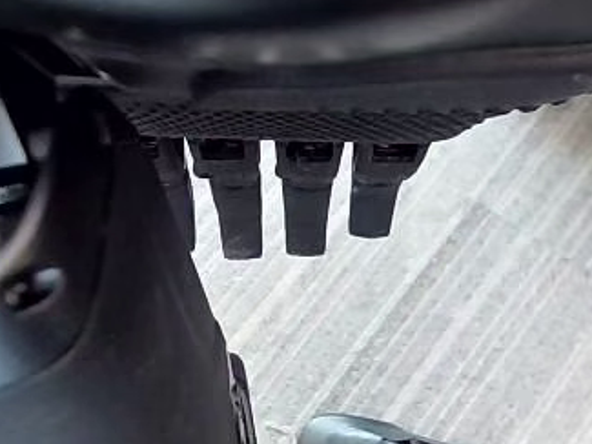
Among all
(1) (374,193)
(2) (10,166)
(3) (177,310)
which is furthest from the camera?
(1) (374,193)

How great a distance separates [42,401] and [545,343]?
0.578 metres

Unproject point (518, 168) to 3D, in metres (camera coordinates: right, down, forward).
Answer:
(0.239, -0.058, 0.588)

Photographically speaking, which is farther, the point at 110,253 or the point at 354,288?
the point at 354,288

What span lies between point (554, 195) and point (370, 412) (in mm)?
298

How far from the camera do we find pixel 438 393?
1.883 feet

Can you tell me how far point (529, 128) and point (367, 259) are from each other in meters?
0.227

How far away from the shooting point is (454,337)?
57.7 cm

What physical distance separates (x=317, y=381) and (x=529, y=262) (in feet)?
0.838

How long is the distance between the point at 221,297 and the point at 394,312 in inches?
7.72

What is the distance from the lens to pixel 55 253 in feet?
0.200

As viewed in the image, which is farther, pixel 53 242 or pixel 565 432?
pixel 565 432

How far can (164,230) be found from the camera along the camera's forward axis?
0.079m

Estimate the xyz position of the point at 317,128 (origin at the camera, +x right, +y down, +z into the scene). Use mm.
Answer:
(3, -15, 86)

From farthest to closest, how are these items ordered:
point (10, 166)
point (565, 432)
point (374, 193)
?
point (565, 432), point (374, 193), point (10, 166)

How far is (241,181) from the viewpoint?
5.16 inches

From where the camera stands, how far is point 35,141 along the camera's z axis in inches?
2.38

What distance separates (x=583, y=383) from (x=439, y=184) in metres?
0.242

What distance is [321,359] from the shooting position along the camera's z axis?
60.3 cm

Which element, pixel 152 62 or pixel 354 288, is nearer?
pixel 152 62

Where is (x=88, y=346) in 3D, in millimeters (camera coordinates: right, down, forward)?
(-24, 14, 65)

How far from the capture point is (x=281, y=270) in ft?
2.052

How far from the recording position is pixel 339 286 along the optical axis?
609 mm
